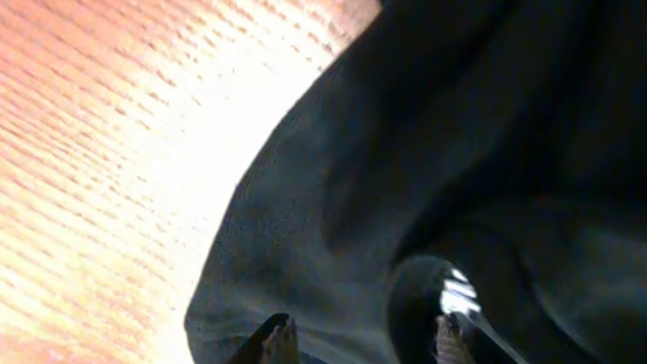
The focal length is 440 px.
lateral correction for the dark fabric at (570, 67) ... Right 0.042 meters.
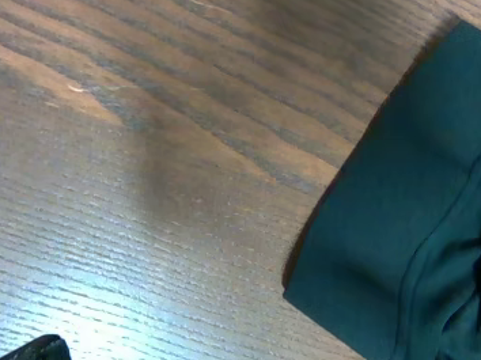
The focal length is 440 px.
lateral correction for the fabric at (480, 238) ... Right 0.113 meters.
